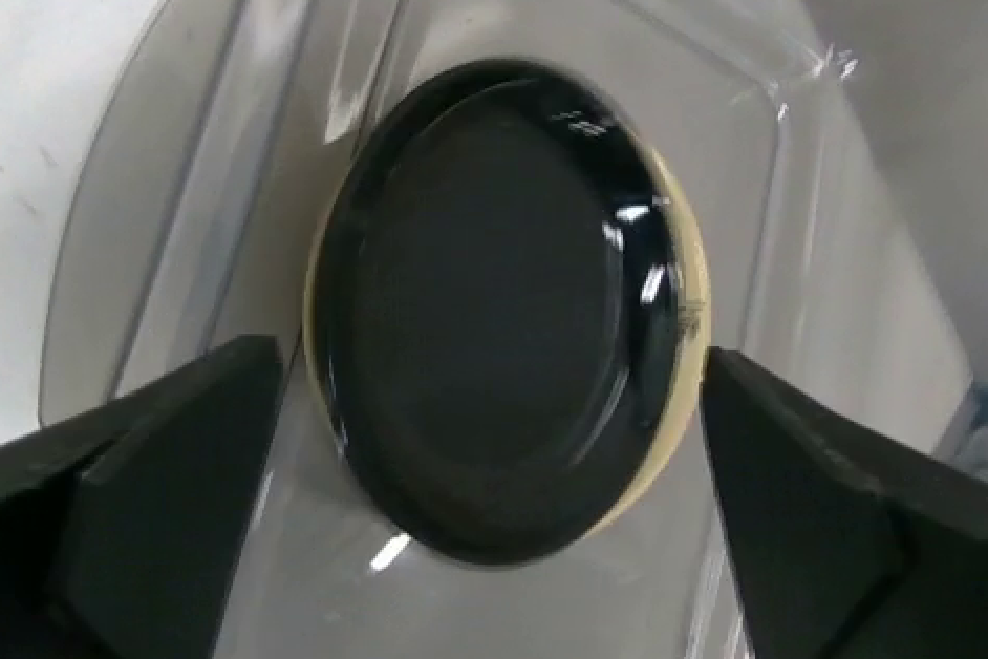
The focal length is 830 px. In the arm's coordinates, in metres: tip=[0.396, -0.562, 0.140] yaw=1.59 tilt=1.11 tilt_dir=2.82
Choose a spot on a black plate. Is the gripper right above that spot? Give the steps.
Black plate: pixel (491, 305)
Where the gripper would land: (313, 364)
Offset right in the picture ~ 0.055 m
Offset up in the picture ~ 0.019 m
Picture right, in the arm's axes = (cos(yaw), sin(yaw)) = (cos(1.59), sin(1.59)) = (-0.019, 1.000)
Picture up, in the arm's axes = (-sin(yaw), cos(yaw)) = (-1.000, -0.019)
Move = offset right * picture right + offset up * picture up = 0.055 * (-0.019, 1.000) + 0.019 * (-1.000, -0.019) = (-0.020, 0.055) m
Goal = tip + move = (0.396, -0.562) + (-0.020, 0.055) = (0.376, -0.507) m
Distance to move = sqrt((-0.020)**2 + 0.055**2) = 0.059 m
Lined up (within 0.02 m)? 0.059 >= 0.02, so no
